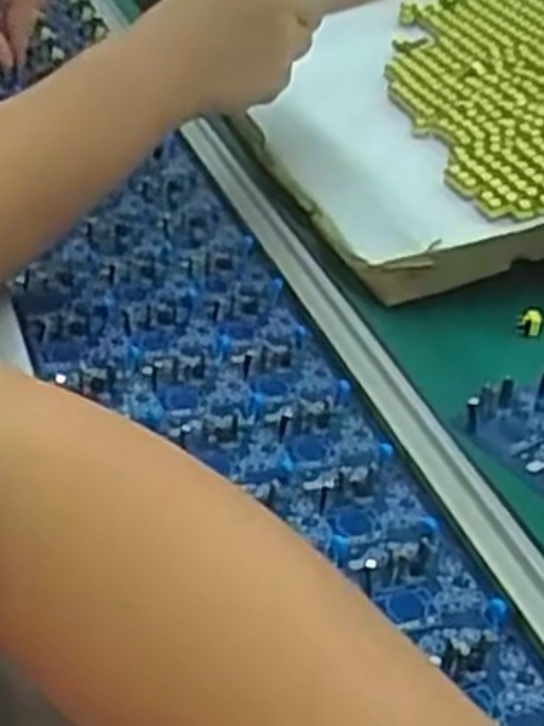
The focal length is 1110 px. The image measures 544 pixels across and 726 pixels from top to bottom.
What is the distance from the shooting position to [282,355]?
1.703ft

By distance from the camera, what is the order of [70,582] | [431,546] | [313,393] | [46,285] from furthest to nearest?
[46,285] → [313,393] → [431,546] → [70,582]

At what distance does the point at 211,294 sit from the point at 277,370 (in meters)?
0.070

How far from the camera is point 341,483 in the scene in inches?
17.52

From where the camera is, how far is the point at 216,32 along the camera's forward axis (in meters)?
0.574

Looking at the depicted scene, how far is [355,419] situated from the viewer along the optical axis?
1.584ft

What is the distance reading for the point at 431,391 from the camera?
0.470 metres

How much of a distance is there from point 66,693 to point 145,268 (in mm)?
331

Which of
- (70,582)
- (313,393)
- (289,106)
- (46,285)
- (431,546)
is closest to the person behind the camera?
(70,582)

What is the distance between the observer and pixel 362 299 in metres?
0.539

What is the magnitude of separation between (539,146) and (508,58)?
0.102 metres

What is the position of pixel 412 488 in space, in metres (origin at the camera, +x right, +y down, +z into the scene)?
(0.057, 0.051, 0.447)

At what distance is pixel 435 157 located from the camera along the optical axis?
2.047ft

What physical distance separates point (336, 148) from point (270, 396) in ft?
0.719

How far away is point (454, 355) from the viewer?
19.42 inches

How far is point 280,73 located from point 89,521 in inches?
14.57

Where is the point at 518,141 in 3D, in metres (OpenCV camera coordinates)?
(0.134, -0.119, 0.601)

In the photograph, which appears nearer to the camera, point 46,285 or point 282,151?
point 46,285

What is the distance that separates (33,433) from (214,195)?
37.3cm

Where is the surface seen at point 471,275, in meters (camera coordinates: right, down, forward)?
(0.097, -0.042, 0.537)

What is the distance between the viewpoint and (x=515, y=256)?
1.764 feet

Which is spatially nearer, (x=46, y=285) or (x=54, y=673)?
(x=54, y=673)

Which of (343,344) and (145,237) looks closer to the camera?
(343,344)
